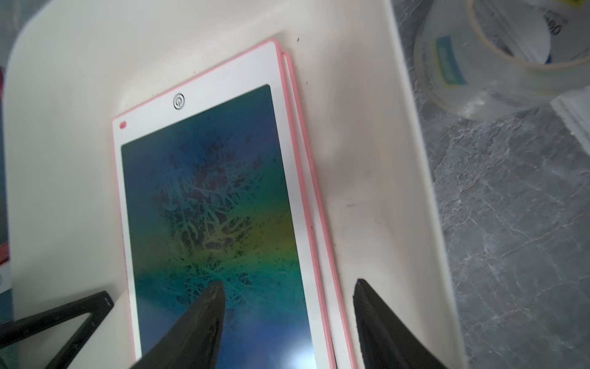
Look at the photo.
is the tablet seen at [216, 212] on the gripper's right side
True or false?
false

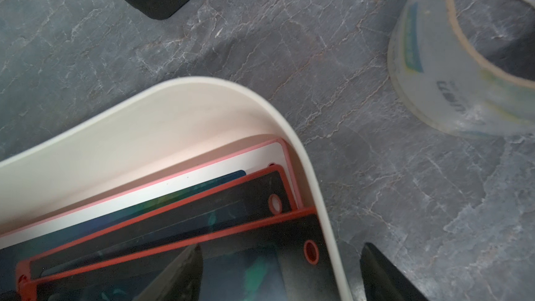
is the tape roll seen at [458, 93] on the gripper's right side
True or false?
true

